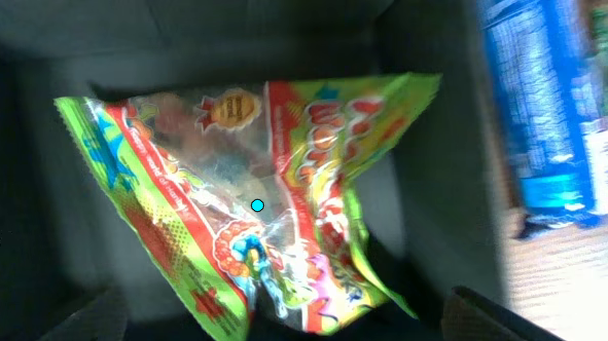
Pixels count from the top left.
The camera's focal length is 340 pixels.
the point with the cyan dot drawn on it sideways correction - left by 1.1 centimetres
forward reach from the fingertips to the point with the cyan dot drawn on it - 6.8 centimetres
